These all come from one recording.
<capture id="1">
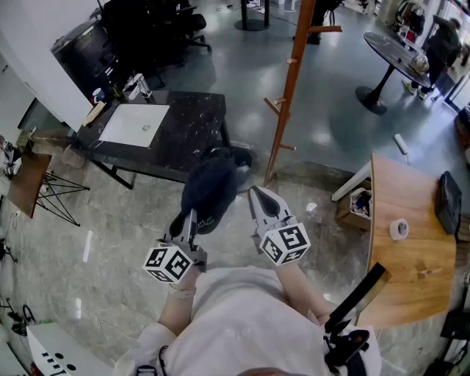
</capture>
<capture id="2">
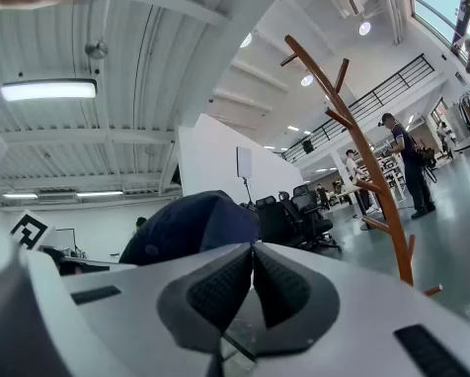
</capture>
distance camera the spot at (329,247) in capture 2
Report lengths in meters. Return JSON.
{"estimate_m": 2.05}
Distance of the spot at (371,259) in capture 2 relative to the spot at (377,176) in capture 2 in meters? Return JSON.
{"estimate_m": 1.77}
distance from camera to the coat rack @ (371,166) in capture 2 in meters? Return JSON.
{"estimate_m": 0.29}
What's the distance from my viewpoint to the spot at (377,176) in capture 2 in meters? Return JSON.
{"estimate_m": 0.28}
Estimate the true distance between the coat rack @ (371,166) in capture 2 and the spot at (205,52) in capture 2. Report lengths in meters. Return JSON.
{"estimate_m": 1.81}
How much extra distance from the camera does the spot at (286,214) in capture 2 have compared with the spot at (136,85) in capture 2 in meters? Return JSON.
{"estimate_m": 0.86}
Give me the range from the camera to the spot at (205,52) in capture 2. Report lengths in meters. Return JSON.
{"estimate_m": 1.21}
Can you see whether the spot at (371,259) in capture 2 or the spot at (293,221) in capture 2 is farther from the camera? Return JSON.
{"estimate": "spot at (293,221) in capture 2"}
